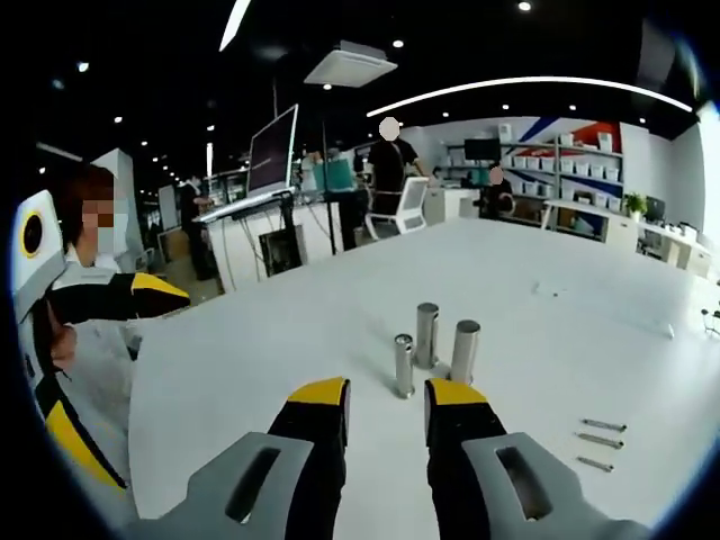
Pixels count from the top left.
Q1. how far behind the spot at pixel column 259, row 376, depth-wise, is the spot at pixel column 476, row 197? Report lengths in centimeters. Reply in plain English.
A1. Seen from the camera, the spot at pixel column 476, row 197 lies further off than the spot at pixel column 259, row 376 by about 325.9cm.

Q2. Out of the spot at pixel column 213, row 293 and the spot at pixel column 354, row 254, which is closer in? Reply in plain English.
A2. Of the spot at pixel column 213, row 293 and the spot at pixel column 354, row 254, the camera is closer to the spot at pixel column 354, row 254.

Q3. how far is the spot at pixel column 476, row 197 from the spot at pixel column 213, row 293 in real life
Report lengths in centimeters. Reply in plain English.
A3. The distance separating the spot at pixel column 213, row 293 and the spot at pixel column 476, row 197 is roughly 392.4cm.

